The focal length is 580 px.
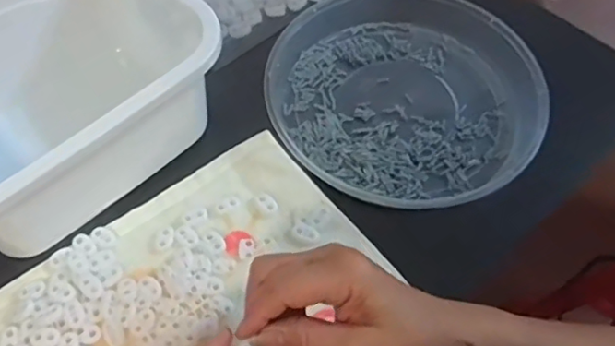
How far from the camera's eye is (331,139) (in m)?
0.519

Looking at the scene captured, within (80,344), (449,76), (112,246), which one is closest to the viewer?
(80,344)

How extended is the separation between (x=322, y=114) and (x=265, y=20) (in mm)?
132

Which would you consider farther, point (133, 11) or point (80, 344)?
point (133, 11)

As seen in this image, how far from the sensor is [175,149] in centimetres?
49.2

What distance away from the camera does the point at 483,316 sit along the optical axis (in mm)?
383

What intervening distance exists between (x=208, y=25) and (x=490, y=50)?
0.276 metres

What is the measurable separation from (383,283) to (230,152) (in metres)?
0.217

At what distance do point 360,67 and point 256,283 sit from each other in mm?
287

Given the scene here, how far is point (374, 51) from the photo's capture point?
1.897 ft

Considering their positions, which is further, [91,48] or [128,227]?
[91,48]

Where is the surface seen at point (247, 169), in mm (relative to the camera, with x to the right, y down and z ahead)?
(-53, -3, 503)

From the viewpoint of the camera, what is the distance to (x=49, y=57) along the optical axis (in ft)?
1.727

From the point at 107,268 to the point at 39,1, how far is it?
24.4 centimetres

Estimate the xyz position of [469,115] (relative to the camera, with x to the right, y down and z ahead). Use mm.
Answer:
(145, -52, 544)

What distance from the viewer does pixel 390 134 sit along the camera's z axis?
0.528 meters

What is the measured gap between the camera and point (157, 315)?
43.3cm

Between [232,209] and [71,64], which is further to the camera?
[71,64]

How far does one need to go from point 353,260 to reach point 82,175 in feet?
0.765

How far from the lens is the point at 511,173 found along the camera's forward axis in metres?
0.475

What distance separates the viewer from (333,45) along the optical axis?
0.576 meters

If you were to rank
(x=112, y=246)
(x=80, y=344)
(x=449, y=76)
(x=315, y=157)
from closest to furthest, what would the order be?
1. (x=80, y=344)
2. (x=112, y=246)
3. (x=315, y=157)
4. (x=449, y=76)

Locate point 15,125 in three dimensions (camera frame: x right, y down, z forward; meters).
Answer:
(-0.275, -0.045, 0.525)
